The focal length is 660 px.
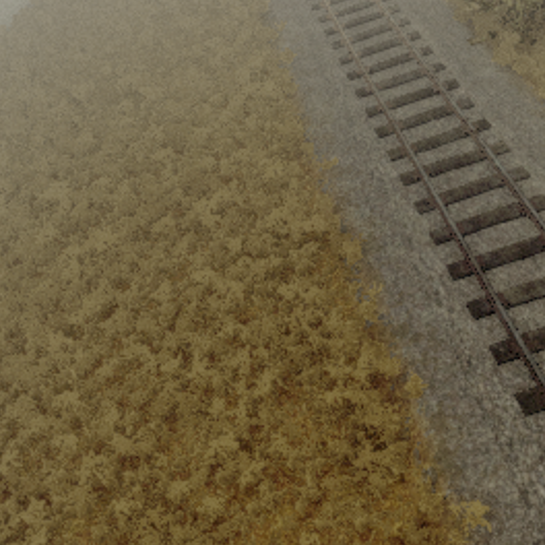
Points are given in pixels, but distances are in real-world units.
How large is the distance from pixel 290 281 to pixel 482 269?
4.24 m

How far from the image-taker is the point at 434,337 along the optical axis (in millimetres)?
12358

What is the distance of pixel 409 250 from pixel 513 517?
5464mm

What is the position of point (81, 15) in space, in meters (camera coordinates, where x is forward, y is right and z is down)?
(27.94, -8.44, -11.44)

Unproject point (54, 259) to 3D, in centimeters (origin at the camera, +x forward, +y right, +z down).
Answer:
(1782, -584, -46)

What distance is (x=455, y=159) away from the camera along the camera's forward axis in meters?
14.9

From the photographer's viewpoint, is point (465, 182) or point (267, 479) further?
point (465, 182)

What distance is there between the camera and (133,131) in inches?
815

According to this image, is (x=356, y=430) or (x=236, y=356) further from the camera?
(x=236, y=356)

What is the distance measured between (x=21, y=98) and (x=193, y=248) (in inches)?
485

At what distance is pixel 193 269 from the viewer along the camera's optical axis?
16009 millimetres

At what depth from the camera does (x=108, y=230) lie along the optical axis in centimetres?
1695

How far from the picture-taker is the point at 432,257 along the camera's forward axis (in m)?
13.4

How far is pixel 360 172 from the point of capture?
52.2 feet

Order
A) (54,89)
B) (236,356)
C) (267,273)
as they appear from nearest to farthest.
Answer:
(236,356) < (267,273) < (54,89)

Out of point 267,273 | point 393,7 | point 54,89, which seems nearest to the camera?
point 267,273

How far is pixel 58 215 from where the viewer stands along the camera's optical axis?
18.4 metres

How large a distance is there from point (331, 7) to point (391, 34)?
3.28 m

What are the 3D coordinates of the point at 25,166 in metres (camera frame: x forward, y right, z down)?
(21.25, -8.03, -3.56)

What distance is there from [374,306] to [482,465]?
147 inches

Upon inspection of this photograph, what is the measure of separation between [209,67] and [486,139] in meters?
10.5

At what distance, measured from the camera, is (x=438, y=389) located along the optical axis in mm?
11704

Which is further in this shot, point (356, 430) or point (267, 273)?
point (267, 273)
